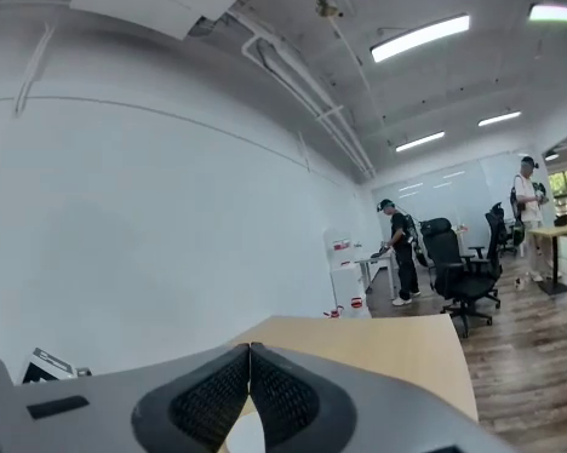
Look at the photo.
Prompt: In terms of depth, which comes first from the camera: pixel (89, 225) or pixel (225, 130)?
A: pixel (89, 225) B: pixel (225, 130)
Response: A

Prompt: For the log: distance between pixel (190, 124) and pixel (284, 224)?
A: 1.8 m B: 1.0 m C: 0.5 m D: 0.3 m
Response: B

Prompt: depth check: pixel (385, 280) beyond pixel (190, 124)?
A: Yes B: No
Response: A

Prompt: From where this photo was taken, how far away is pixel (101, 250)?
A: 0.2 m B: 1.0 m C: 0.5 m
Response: C

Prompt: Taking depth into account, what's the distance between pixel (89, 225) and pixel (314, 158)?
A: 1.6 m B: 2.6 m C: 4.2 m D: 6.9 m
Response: B

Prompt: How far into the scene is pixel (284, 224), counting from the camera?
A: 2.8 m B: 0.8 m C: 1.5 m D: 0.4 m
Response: C

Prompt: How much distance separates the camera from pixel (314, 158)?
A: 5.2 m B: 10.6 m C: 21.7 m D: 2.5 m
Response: D

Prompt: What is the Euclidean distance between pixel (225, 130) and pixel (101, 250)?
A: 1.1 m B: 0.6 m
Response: A

